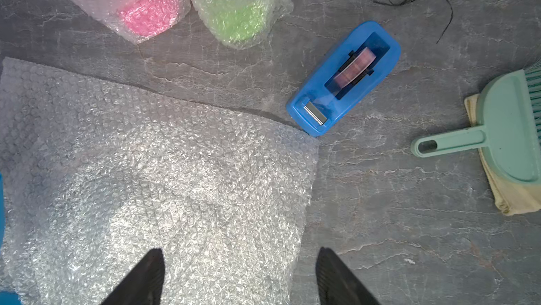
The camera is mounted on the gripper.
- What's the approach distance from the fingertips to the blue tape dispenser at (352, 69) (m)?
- about 0.168 m
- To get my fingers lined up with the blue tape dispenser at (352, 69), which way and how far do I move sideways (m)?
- right 0.110 m
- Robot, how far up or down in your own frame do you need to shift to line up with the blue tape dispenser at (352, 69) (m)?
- up 0.036 m
